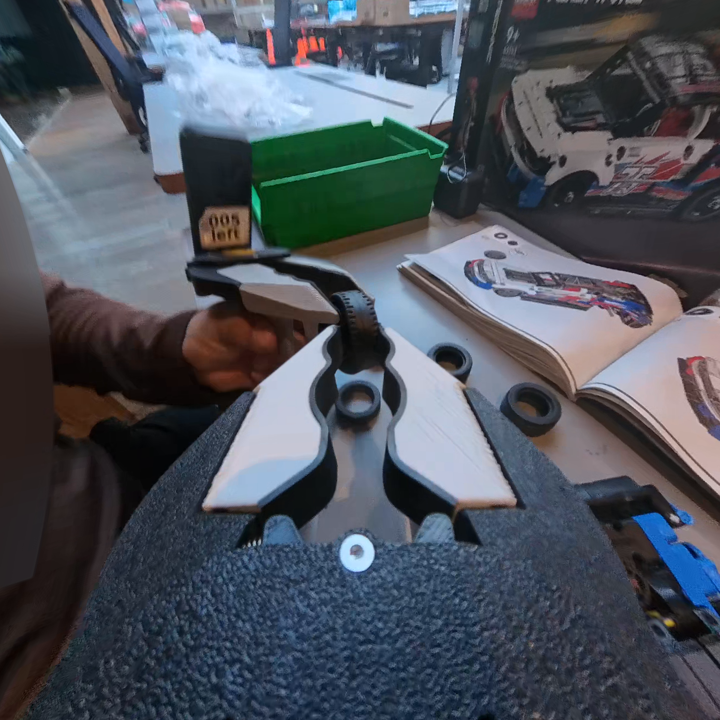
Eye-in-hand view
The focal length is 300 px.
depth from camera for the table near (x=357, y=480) Looks like 24.5 cm.
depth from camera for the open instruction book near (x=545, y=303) Looks like 32.7 cm.
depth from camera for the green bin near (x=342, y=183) Looks like 42.0 cm.
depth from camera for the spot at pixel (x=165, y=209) Looks like 233.0 cm.
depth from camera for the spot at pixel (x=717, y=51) Looks like 25.4 cm.
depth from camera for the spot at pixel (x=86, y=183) Looks like 280.9 cm.
